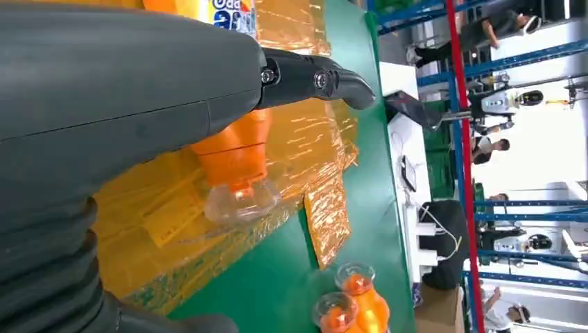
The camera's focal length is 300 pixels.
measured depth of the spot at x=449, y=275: 94 centimetres
